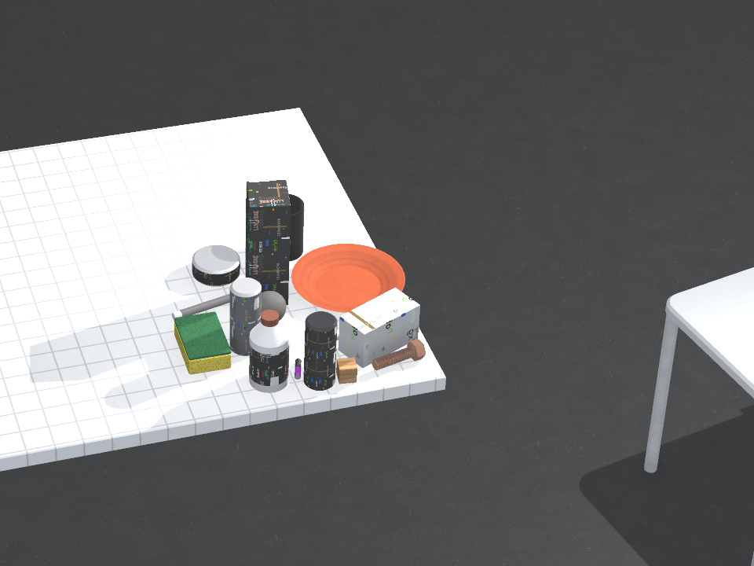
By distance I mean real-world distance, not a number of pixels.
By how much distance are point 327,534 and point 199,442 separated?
15.69 inches

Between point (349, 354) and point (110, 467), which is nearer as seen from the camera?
point (349, 354)

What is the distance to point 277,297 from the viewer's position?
13.397 feet

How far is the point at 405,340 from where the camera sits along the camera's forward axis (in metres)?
4.072

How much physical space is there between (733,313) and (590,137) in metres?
1.406

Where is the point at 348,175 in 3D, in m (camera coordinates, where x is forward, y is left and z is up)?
(6.035, 0.073, 0.272)

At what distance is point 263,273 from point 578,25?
2760 millimetres

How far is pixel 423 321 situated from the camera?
557.7cm

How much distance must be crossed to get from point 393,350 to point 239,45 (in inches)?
102.02

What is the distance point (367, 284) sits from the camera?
4.203m

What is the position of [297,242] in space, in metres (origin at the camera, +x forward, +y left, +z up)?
(4.239, 0.142, 0.072)

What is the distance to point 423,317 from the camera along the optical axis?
5588mm

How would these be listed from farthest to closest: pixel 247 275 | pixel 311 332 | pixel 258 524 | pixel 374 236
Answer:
pixel 374 236 > pixel 258 524 > pixel 247 275 > pixel 311 332

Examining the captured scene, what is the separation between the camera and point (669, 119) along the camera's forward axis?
6304 mm

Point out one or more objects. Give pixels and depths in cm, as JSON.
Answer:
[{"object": "marker", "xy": [202, 306], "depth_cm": 412.0}, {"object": "can", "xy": [216, 265], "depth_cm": 417.9}]

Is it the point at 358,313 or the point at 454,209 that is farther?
the point at 454,209

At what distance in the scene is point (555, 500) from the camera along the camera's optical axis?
5.104m

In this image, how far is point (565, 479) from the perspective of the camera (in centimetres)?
515.7
